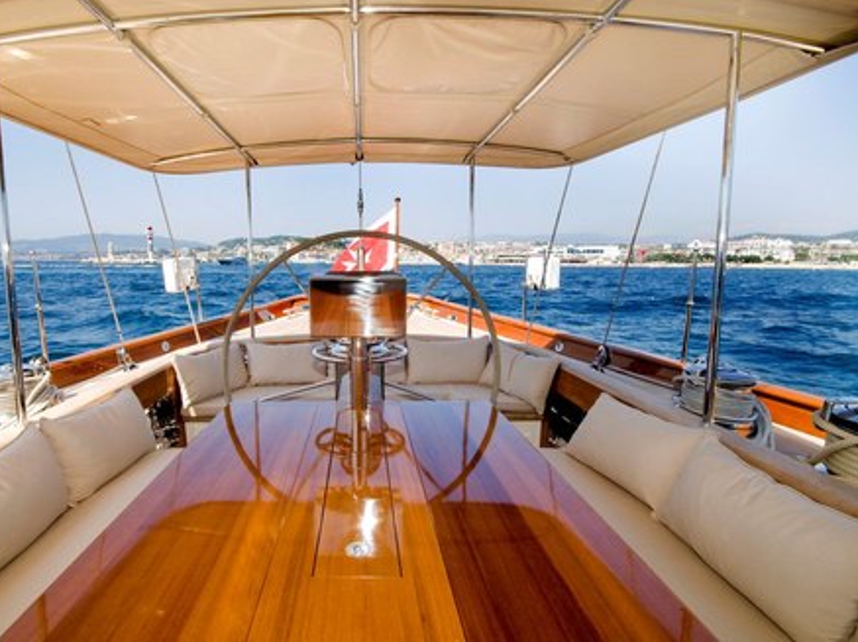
The white cushion at (633, 448) sits 2.1 meters from the camera.
Checking the metal awning support pole at (723, 232) against the point at (807, 550), the farther from the camera turns out to be the metal awning support pole at (723, 232).
The distance from the camera to the point at (350, 326) is 1.3 meters.
The metal awning support pole at (723, 232) lies at a distance from the white cushion at (633, 448) of about 1.0 meters.
The camera is separated from the point at (796, 405) by 2.9 meters.
Taking depth into account, the point at (807, 550) and the point at (350, 326) are 1.4 meters apart.
